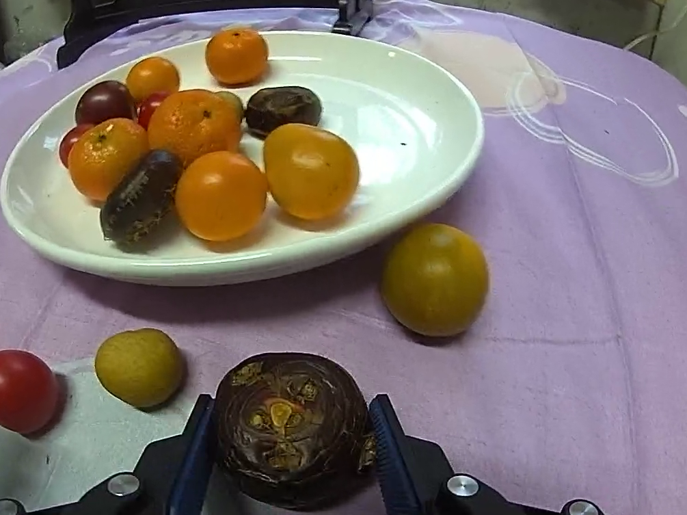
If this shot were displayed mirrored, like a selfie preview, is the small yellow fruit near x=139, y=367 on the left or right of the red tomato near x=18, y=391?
left
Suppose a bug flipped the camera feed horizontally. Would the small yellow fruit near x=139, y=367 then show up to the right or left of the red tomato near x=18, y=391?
left
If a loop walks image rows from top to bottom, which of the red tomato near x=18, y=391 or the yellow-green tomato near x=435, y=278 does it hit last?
the red tomato
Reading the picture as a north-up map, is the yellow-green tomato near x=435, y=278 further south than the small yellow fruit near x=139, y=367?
no
